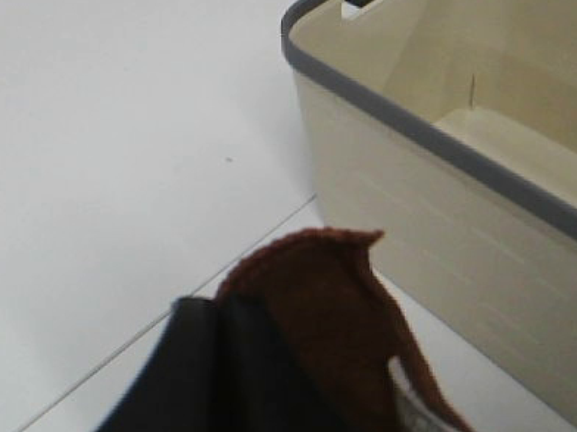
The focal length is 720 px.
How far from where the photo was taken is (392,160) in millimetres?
487

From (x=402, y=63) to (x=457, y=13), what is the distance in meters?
0.070

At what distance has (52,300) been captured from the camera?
624 mm

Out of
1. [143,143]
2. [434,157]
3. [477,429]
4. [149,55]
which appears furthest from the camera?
[149,55]

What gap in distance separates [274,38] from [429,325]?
40.6 cm

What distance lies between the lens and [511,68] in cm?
68.8

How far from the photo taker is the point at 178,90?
79.5 cm

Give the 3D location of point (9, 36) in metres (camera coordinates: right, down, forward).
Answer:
(-0.358, -0.231, 0.894)

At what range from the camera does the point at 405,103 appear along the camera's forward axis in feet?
2.236

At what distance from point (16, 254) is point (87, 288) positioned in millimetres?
86

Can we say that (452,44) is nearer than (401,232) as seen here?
No

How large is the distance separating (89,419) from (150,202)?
0.216 meters

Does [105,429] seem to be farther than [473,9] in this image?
No

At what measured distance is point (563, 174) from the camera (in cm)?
67.4

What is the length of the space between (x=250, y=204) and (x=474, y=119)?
0.778ft

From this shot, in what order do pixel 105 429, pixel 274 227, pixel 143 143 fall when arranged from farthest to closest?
pixel 143 143, pixel 274 227, pixel 105 429

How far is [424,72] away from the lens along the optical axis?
26.76 inches

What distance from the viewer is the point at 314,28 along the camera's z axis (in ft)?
1.810

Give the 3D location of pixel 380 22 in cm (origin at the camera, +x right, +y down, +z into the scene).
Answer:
(7.6, -16.1, 60.5)

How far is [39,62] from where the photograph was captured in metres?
0.850

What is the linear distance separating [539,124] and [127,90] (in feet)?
1.408

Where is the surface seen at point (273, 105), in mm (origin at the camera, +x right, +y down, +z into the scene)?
(-16, -118, 765)
